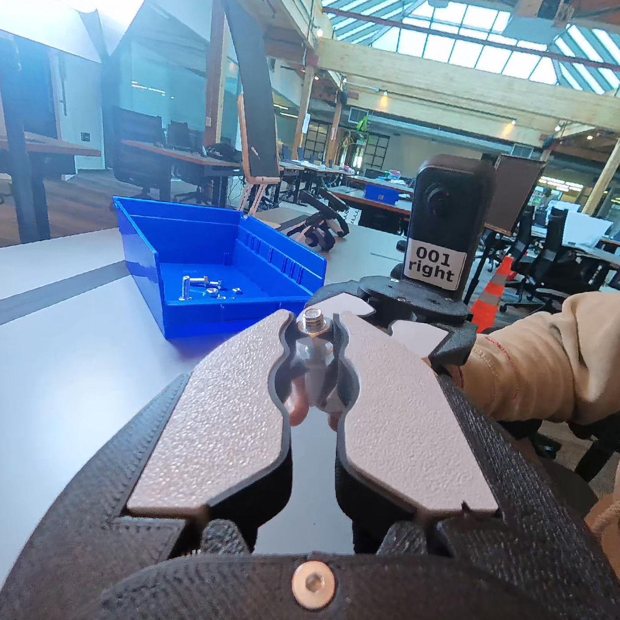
Input: Point <243, 227> and point <260, 134>: which of them is farther from the lens?
Output: point <260, 134>
Input: From the camera, how far is point <42, 412>? (Unit: millimetres)
Output: 277mm
Input: From this vantage point, how far off is point <424, 434>? (Unit: millimetres)
Output: 76mm
Input: Estimate how far from the lens point <433, 164> is. (Unit: millimetres)
Output: 216mm
Input: Give an estimate of the distance between point <243, 227> and point <424, 434>. (Unit: millimetres)
Output: 634mm
Input: How far off is point <50, 246> from whoever took this picture? (Unit: millimetres)
Output: 614mm
Input: how far point <63, 162> from point <260, 134>
(Unit: millimetres)
Output: 1373mm
Input: I'd like the distance from the camera to point <63, 162>. (Unit: millimetres)
Output: 1961mm
